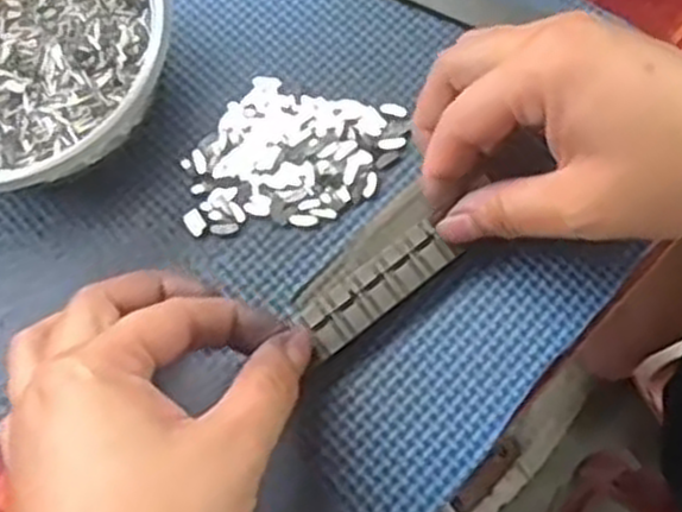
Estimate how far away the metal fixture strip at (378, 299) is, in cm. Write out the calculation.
Opposite edges: (316, 358), (455, 248)
Actual size ≈ 6.3 cm
Size in pixels = √((455 - 316)² + (358 - 248)²) = 177 px
Focal length ≈ 920 px
Distance = focal length · actual size / size in pixels = 920 · 6.3 / 177 = 32.7 cm
